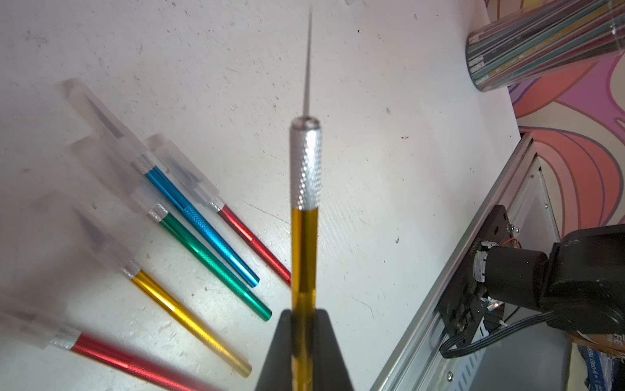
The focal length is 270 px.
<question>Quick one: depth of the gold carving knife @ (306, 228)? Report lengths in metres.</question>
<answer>0.079 metres</answer>
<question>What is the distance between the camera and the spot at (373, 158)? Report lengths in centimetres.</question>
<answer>25.6 centimetres</answer>
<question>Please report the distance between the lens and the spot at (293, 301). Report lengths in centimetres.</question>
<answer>8.9 centimetres</answer>
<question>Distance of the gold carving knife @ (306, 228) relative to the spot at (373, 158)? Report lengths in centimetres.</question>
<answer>19.1 centimetres</answer>
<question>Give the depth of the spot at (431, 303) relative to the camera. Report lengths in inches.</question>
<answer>12.1 inches</answer>
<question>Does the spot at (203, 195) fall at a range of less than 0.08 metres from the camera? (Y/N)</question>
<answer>N</answer>
